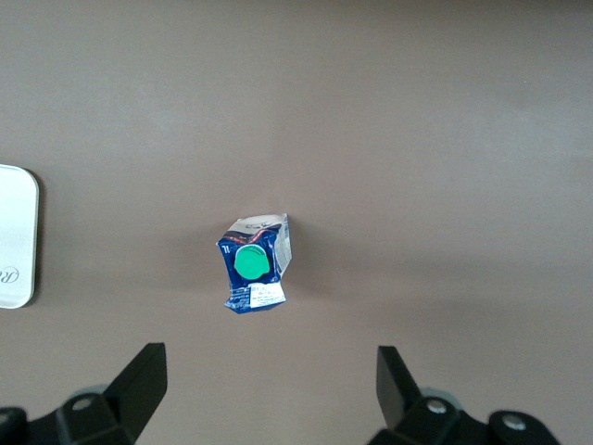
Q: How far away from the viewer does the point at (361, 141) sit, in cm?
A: 52.8 cm
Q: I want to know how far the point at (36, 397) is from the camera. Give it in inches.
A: 23.1 in
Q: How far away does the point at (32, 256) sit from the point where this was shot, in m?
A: 0.547 m
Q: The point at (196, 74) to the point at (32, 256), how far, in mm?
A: 375 mm
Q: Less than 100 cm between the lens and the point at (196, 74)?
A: Yes
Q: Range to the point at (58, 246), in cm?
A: 55.1 cm
